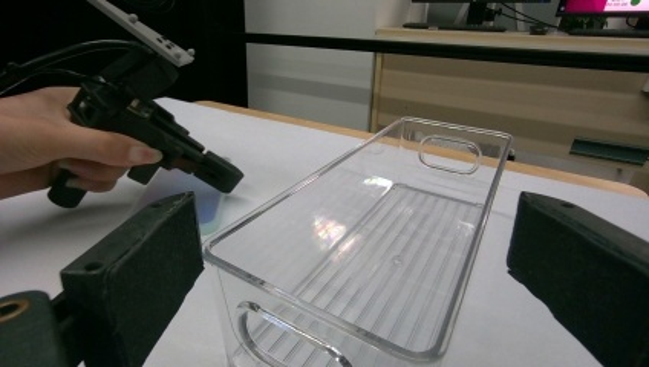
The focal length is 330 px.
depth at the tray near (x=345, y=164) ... 0.237 metres
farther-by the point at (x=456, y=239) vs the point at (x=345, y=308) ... 0.066 metres
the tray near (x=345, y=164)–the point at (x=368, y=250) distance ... 0.068 metres
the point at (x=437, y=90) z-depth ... 1.417 metres
